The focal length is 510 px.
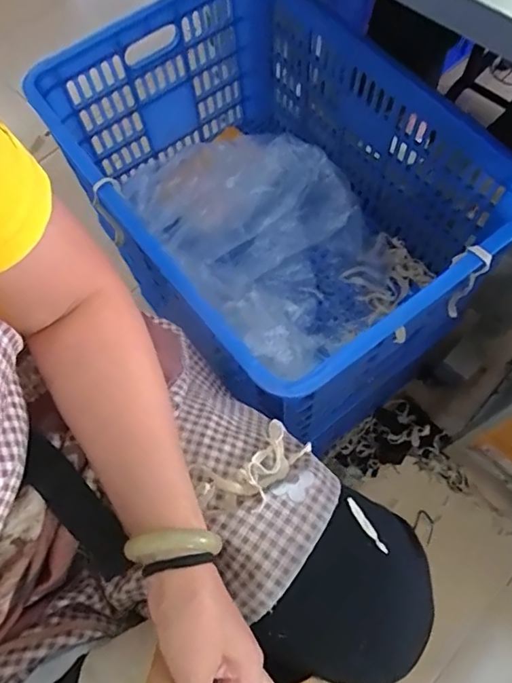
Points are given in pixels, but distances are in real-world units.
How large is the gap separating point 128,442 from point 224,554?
0.106m

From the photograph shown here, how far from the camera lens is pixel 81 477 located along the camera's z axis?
38.5 centimetres

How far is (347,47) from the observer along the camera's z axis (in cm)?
72.2

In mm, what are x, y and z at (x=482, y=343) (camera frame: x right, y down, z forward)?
(416, 4, 934)

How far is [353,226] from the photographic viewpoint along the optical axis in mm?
879

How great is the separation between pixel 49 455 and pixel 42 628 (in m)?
0.125

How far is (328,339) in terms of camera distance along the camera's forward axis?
84.0 centimetres

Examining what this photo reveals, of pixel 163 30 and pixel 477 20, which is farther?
pixel 163 30

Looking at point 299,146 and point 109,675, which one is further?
point 299,146

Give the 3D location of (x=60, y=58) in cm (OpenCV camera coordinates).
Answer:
(-28.1, -40.9, 73.4)

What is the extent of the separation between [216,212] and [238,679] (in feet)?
2.236

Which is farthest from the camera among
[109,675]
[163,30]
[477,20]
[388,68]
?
[163,30]

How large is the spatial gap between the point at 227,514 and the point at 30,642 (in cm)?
16.5

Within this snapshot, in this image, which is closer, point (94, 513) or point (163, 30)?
point (94, 513)

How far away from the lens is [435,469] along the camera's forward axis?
101.6 centimetres

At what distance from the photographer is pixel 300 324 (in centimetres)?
84.6

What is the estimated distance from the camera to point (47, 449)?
0.379 m

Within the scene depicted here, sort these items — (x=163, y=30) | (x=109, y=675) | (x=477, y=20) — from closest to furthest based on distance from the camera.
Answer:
(x=109, y=675) < (x=477, y=20) < (x=163, y=30)

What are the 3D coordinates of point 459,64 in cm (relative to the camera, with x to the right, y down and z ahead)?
(50.0, -68.1, 125.1)

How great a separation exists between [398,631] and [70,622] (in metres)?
0.240

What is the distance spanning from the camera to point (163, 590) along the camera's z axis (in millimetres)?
327

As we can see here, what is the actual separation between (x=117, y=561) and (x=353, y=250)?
0.651 metres

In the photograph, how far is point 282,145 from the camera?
0.839 m
